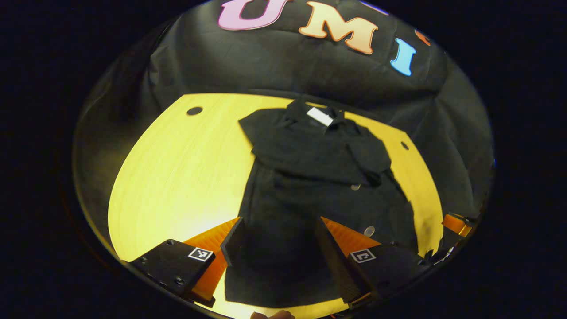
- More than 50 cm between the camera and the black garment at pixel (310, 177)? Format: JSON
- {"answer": false}
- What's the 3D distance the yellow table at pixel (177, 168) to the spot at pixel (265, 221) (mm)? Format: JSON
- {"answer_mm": 196}
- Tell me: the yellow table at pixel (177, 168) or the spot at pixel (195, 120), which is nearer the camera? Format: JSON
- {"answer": "yellow table at pixel (177, 168)"}
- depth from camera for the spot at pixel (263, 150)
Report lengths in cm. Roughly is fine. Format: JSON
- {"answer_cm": 27}
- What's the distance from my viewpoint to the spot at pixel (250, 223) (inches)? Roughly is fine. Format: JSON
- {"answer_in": 7}
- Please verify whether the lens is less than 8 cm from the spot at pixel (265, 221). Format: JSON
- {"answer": false}
